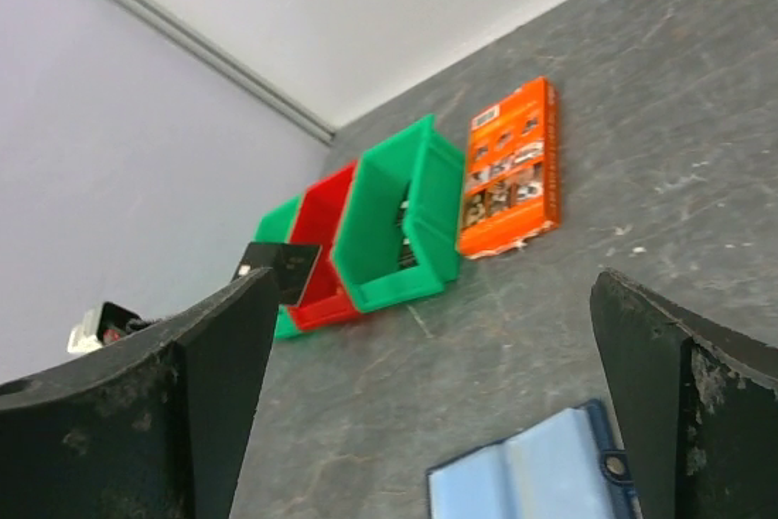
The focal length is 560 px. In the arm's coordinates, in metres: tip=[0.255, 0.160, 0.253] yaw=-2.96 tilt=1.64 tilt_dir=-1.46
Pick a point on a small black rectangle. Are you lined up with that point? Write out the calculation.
Small black rectangle: pixel (293, 262)
Where the gripper would land if lowered straight down: (775, 495)
Gap right in the picture ≈ -0.260 m
Gap up in the picture ≈ 0.219 m
Picture right, in the arm's axes = (cos(yaw), sin(yaw)) = (cos(-2.96), sin(-2.96)) = (-0.984, -0.181)
Picture up, in the arm's axes = (-sin(yaw), cos(yaw)) = (0.181, -0.984)
Move = gap right * picture right + gap up * picture up = -0.260 * (-0.984, -0.181) + 0.219 * (0.181, -0.984) = (0.295, -0.168) m
Target = tip + move = (0.255, 0.160) + (0.295, -0.168) = (0.550, -0.008) m
Distance to move = sqrt(0.295^2 + (-0.168)^2) = 0.339 m
Lined up (within 0.02 m)? 0.339 >= 0.02, so no
